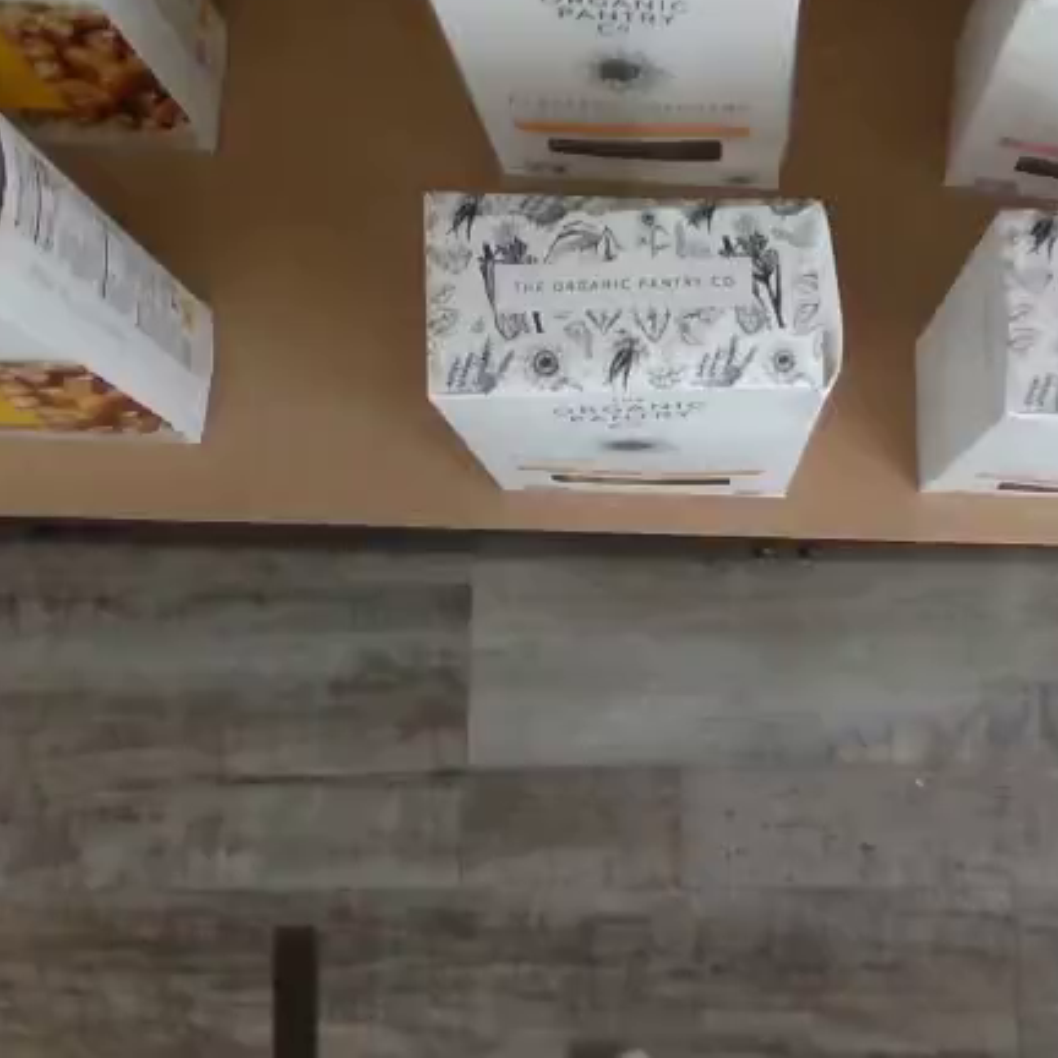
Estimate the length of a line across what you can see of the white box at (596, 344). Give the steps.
Physical size ≈ 12.4 cm
Edges: (428, 340), (842, 351)
Size in the image = √((842 - 428)² + (351 - 340)²) = 414 px
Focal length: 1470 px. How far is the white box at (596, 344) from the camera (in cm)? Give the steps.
Depth = focal length · physical size / size in the image = 1470 · 12.4 / 414 = 44.0 cm
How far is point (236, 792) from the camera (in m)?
0.664
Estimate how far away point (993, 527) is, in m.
0.622
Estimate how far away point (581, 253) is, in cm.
44.1
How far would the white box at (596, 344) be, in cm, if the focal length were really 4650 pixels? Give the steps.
Depth = focal length · physical size / size in the image = 4650 · 12.4 / 414 = 139.3 cm
